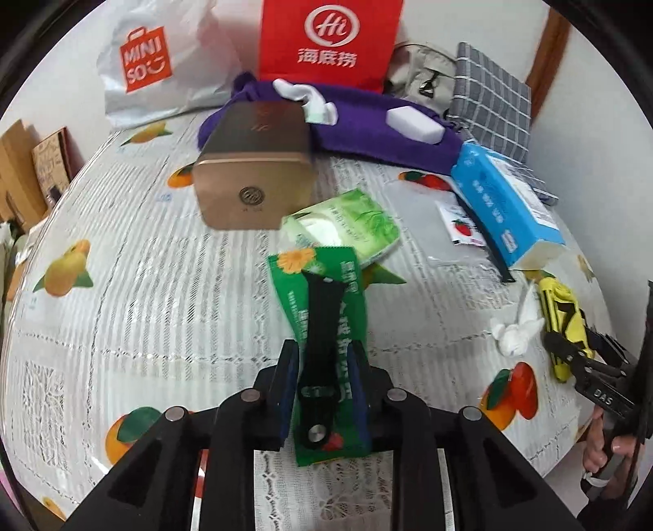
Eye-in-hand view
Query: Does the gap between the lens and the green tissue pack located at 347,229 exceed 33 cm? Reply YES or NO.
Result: NO
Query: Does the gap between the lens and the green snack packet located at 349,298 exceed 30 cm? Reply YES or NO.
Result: NO
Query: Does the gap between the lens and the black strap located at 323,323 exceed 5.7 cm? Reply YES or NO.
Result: YES
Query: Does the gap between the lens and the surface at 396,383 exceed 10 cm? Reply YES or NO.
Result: YES
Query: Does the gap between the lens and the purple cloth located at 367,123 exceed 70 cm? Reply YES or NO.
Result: NO
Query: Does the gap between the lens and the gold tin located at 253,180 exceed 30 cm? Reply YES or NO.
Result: NO
